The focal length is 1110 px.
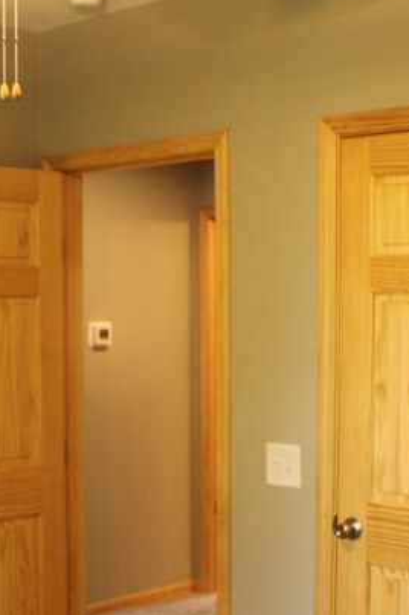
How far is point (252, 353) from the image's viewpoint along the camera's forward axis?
3.40 m

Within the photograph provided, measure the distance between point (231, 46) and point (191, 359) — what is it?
267 cm

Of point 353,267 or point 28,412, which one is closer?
point 353,267

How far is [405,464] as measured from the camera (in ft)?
10.2

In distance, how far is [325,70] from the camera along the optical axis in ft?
10.7

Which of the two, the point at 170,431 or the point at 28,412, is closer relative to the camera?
the point at 28,412

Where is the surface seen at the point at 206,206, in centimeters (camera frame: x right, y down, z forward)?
(1, -52, 594)

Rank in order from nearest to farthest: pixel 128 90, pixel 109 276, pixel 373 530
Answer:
1. pixel 373 530
2. pixel 128 90
3. pixel 109 276

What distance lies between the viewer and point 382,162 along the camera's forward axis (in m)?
3.16

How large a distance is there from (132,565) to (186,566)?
1.41ft

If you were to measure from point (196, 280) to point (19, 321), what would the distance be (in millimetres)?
2226

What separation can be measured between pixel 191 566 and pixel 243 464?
8.58 feet

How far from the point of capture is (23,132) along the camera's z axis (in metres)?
4.04

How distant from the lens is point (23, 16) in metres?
3.79

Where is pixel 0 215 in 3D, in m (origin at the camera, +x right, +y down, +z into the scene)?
(-0.68, -0.30, 3.74)

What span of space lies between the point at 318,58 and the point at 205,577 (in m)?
3.36

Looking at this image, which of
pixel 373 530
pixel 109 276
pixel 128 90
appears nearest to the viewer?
pixel 373 530

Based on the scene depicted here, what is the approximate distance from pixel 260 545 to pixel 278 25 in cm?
155

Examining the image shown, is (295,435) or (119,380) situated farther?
(119,380)

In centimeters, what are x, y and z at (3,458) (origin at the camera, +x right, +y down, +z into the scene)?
(-69, 52, 373)

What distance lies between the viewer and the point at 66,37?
13.0 feet

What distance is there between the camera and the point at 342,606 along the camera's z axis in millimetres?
3198

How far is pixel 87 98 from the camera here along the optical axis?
390cm
